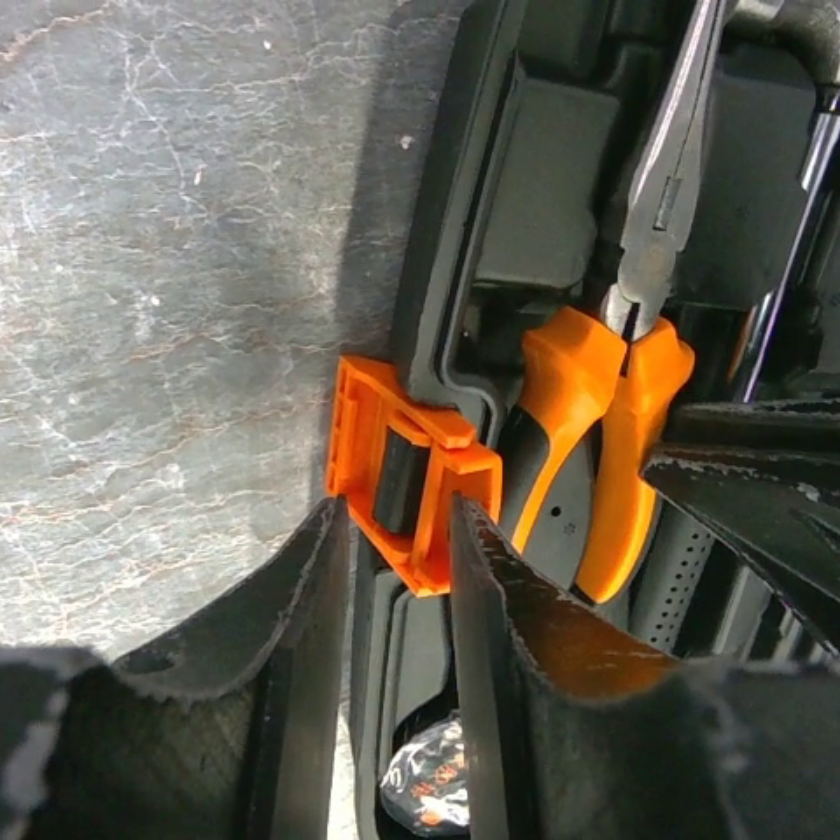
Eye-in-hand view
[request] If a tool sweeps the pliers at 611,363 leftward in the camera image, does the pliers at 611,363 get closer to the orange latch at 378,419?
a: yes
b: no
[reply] a
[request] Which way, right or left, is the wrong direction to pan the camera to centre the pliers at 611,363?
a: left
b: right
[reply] a
